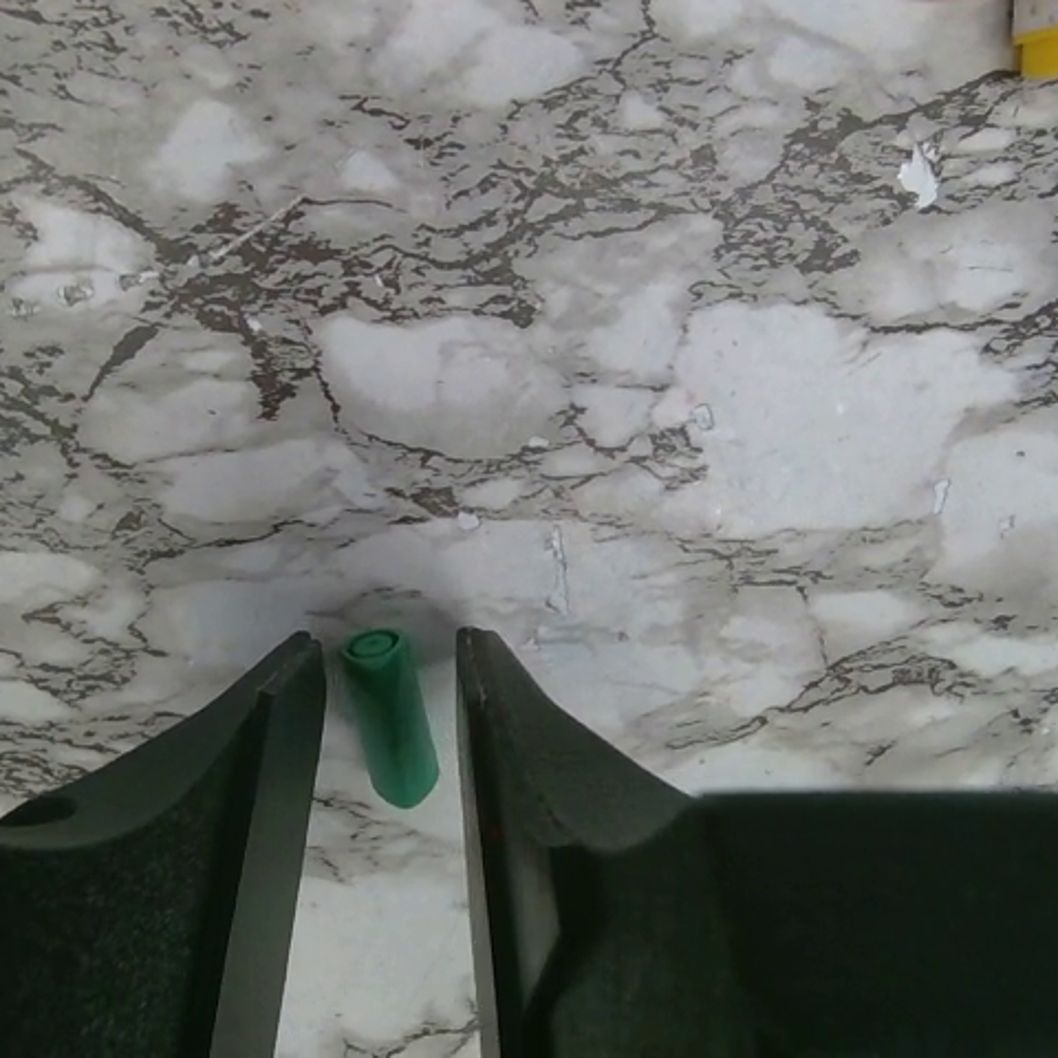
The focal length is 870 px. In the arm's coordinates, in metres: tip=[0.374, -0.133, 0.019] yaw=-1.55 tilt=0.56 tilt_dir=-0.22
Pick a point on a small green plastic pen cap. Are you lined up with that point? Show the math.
Small green plastic pen cap: pixel (380, 671)
Where the gripper would land: (387, 647)
Offset right in the image ≈ -0.002 m
Offset up in the image ≈ -0.003 m
Image right, in the arm's axes = (cos(yaw), sin(yaw)) = (cos(-1.55), sin(-1.55)) = (0.021, -1.000)
Image up, in the arm's axes = (-sin(yaw), cos(yaw)) = (1.000, 0.021)
Move = offset right · image right + offset up · image up = -0.002 · (0.021, -1.000) + (-0.003) · (1.000, 0.021) = (-0.003, 0.002) m
Goal = tip + move = (0.374, -0.133) + (-0.003, 0.002) = (0.371, -0.131) m
Distance to move = √((-0.003)² + 0.002²) = 0.004 m
Lined up (within 0.02 m)? 0.004 < 0.02, so yes
